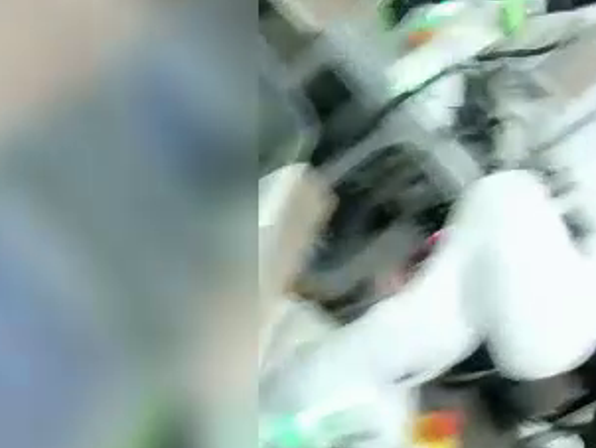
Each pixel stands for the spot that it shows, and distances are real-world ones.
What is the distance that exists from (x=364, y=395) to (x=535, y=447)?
0.39 metres

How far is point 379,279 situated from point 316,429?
136.0cm

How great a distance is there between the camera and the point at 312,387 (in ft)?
2.90

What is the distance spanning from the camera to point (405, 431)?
905mm

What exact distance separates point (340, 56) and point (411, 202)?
0.62m

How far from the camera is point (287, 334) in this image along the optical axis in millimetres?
965

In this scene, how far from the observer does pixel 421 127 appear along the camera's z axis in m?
1.80

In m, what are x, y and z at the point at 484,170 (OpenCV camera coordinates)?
(0.528, -0.153, 1.983)

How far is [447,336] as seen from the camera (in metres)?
0.79

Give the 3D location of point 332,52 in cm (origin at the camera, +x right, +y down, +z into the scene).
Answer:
(8.1, -41.9, 171.0)

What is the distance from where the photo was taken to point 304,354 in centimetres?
91.4

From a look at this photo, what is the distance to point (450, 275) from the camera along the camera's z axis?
788mm

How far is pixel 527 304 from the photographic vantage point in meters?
0.70

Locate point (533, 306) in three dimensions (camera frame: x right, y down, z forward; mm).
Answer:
(240, 84, 699)

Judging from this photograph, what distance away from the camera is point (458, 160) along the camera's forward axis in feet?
6.21
